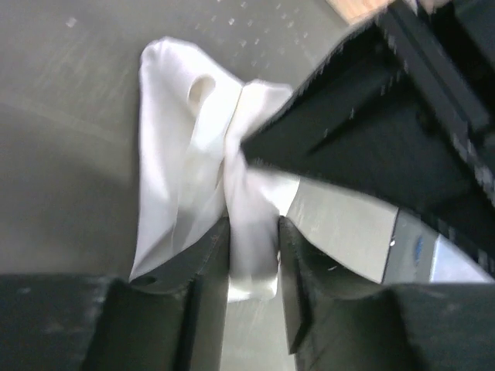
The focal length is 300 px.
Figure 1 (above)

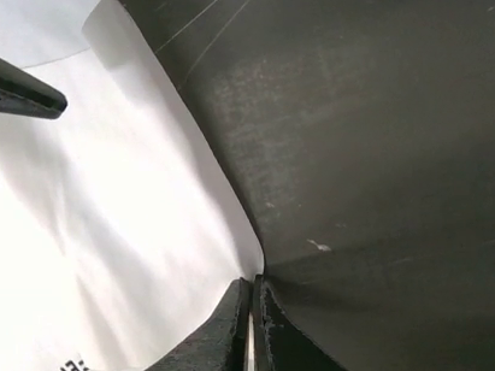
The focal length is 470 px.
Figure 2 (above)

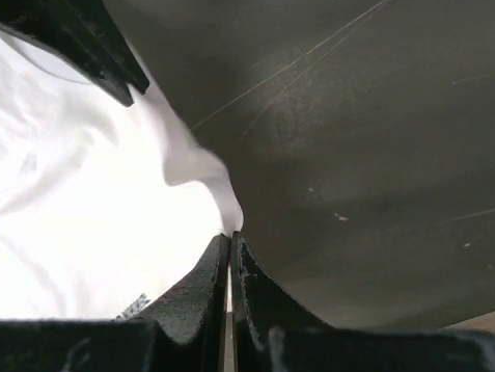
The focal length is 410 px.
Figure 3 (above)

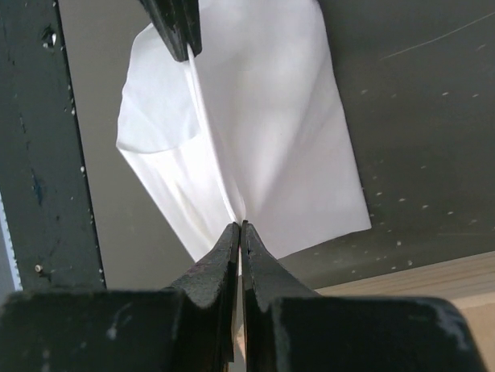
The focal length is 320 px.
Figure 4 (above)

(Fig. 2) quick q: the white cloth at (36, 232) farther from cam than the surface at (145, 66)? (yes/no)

Yes.

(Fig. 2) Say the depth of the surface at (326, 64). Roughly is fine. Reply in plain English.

It's about 124 mm away.

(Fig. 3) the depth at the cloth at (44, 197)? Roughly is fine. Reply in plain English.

About 242 mm from the camera.

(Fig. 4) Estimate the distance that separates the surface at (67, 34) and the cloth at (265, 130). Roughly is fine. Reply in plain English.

The distance is about 220 mm.

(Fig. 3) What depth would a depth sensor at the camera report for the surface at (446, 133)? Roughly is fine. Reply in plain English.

Close to 170 mm.

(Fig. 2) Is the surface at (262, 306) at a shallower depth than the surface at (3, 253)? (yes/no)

Yes.

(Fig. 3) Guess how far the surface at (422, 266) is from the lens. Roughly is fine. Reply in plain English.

About 184 mm.

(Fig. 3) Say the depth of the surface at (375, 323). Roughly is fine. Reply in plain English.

I'd say 196 mm.

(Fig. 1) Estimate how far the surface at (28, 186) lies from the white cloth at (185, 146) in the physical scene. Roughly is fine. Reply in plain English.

About 59 mm apart.

